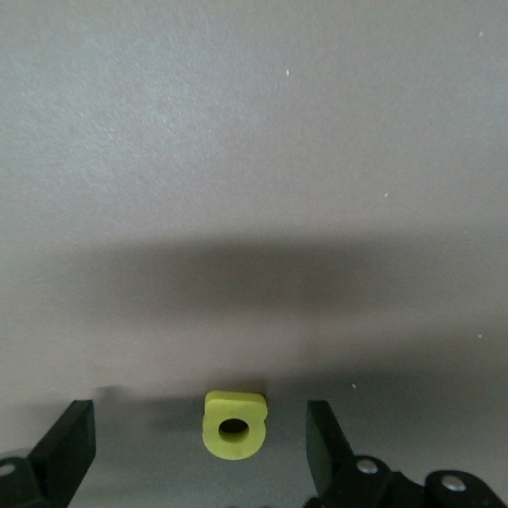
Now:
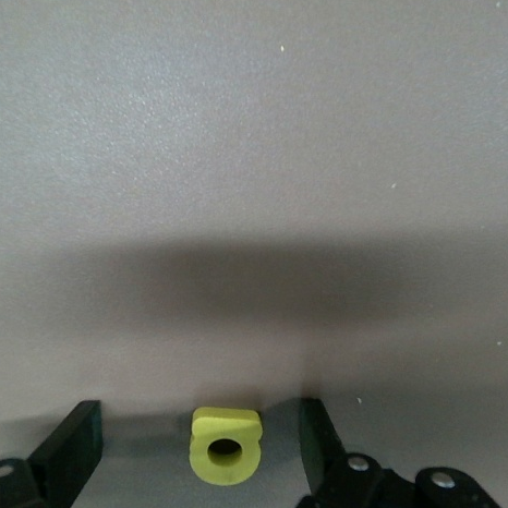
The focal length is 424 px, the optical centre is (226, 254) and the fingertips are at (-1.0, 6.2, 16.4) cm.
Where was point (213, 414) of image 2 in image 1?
[223, 397]
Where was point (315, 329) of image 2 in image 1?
[315, 322]
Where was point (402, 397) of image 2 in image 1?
[393, 383]
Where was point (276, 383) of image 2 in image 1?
[279, 369]
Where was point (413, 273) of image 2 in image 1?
[403, 272]
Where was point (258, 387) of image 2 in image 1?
[264, 373]
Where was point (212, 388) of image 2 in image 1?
[222, 374]
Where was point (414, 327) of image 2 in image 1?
[404, 321]
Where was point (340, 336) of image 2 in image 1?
[337, 328]
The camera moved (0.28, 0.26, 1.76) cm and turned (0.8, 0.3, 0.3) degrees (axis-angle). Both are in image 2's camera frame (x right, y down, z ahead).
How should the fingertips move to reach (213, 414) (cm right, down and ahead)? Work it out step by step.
Match in image 1: (223, 397)
Lens distortion: small
Without the rotation = (223, 397) rotated by (-0.8, -0.3, -0.3) degrees = (222, 404)
Disparity in y = 404 - 414 = -10 px
Pixels from centre = 404 - 254 = 150 px
Depth = (focal length * move down - pixels from centre * move ahead) / disparity = (424 * 0.26 - 150 * 1.76) / (-10) = (110.24 - 264) / (-10) = -153.76 / (-10) = 15.4 cm
Right of the camera = (x - centre x) * depth / focal length = (213 - 226) * 15.4 / 424 = -0.5 cm
Down from the camera = (y - centre y) * depth / focal length = (414 - 254) * 15.4 / 424 = 5.8 cm
Offset = (right, down, depth) - fingertips = (-0.5, 5.8, 15.4) - (-1.0, 6.2, 16.4) = (0.5, -0.4, -1.0) cm
Is that point where the fingertips would close? yes
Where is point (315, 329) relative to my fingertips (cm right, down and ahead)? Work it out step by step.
Match in image 1: (315, 322)
Lens distortion: small
Without the rotation = (315, 322) rotated by (-0.8, -0.3, -0.3) degrees = (313, 328)
Disparity in x = 313 - 315 = -2 px, too small to triangulate
Depth: about 14.7 cm
Right of the camera = (x - centre x) * depth / focal length = (315 - 226) * 14.7 / 424 = 3.1 cm
Down from the camera = (y - centre y) * depth / focal length = (329 - 254) * 14.7 / 424 = 2.6 cm
Offset = (right, down, depth) - fingertips = (3.1, 2.6, 14.7) - (-1.0, 6.2, 16.4) = (4.1, -3.6, -1.7) cm
Is that point where the fingertips would close? no
